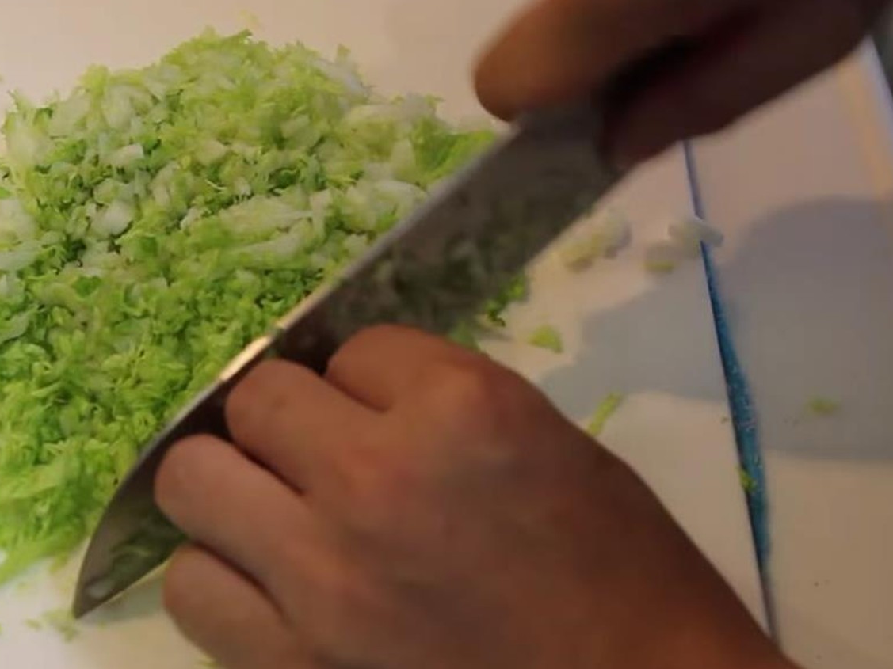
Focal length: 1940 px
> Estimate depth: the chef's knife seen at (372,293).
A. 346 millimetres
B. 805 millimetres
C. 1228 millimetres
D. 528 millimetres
D. 528 millimetres
